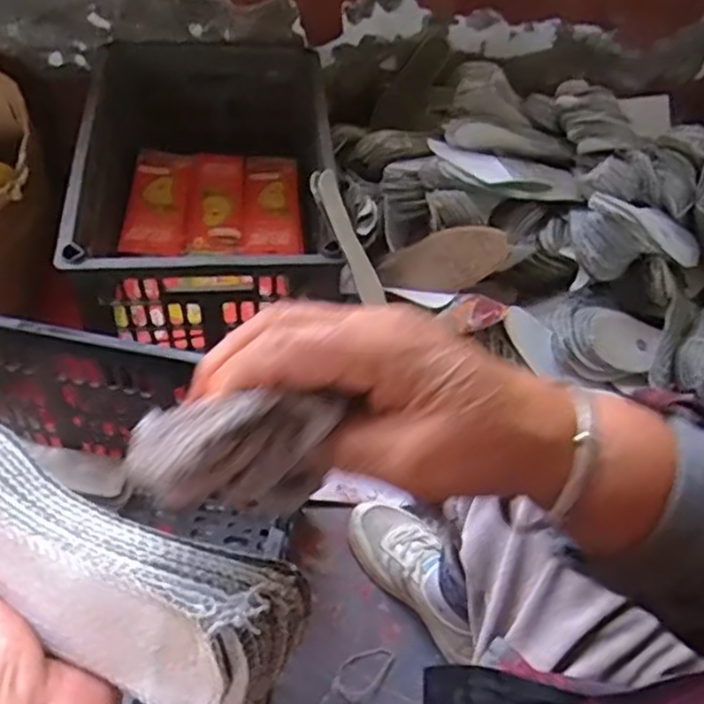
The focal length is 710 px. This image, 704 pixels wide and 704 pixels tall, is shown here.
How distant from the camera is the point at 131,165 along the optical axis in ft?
4.05

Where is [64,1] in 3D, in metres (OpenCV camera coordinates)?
(-0.432, -0.527, 1.059)

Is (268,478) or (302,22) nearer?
(268,478)

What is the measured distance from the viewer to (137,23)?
3.688 feet

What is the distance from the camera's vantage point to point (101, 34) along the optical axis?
1.10m

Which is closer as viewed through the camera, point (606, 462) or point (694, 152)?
point (606, 462)

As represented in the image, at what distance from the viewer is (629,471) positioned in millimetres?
256

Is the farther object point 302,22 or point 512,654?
point 302,22

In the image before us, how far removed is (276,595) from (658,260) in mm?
749

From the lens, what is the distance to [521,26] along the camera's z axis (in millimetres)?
1389

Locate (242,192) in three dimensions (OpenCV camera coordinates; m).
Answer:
(-0.190, -0.278, 1.226)

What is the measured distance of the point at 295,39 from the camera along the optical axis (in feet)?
3.99

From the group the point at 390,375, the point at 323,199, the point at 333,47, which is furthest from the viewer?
the point at 333,47

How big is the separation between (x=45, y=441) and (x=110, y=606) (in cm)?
71.4

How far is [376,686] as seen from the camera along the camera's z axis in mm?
806

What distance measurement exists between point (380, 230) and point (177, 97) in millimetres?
485

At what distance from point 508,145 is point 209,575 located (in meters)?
0.87

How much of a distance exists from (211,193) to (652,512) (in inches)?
41.91

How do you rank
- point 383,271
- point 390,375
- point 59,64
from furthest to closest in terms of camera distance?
1. point 59,64
2. point 383,271
3. point 390,375

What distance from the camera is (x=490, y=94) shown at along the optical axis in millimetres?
986

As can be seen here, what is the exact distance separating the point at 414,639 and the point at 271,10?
3.270 ft

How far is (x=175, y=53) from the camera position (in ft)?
3.88

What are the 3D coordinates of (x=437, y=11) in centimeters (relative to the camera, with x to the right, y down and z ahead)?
(16.1, -64.1, 132.9)
